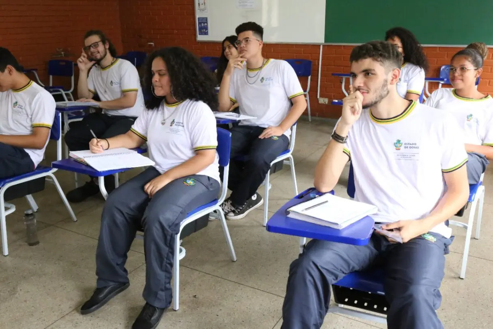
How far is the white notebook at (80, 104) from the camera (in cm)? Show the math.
Edge pixels: (56, 104), (99, 104)
Real span ≈ 34.5 cm
Apparent span = 99 - 56 = 43 px
Focal length ≈ 430 px
Distance from the camera = focal length * real span / apparent span = 430 * 34.5 / 43 = 345.0 cm
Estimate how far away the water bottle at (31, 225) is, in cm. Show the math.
Edge pixels: (28, 209), (33, 245)
Real span ≈ 22.8 cm
Apparent span = sqrt((33 - 28)^2 + (245 - 209)^2) = 36 px
Distance from the camera = focal length * real span / apparent span = 430 * 22.8 / 36 = 272.3 cm
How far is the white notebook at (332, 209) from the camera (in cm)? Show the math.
Edge pixels: (288, 216), (377, 209)
Real span ≈ 29.4 cm
Apparent span = sqrt((377 - 288)^2 + (216 - 209)^2) = 89 px
Distance from the camera = focal length * real span / apparent span = 430 * 29.4 / 89 = 142.0 cm
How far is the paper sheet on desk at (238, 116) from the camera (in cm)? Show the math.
Edge pixels: (214, 113), (256, 118)
Real span ≈ 29.8 cm
Apparent span = sqrt((256 - 214)^2 + (118 - 113)^2) = 42 px
Distance from the camera = focal length * real span / apparent span = 430 * 29.8 / 42 = 305.1 cm
